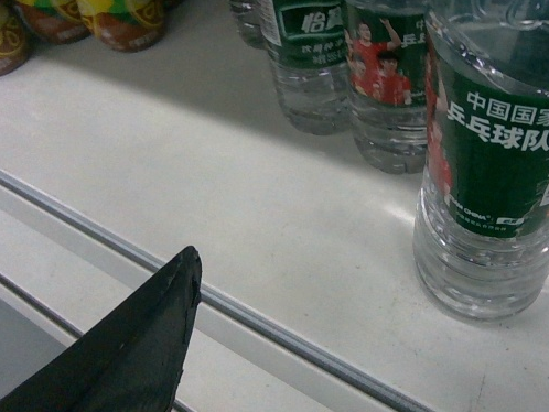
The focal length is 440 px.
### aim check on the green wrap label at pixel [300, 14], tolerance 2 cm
No

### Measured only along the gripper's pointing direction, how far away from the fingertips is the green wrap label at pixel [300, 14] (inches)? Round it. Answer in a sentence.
To be level with the green wrap label at pixel [300, 14], the gripper must still advance 6 in.

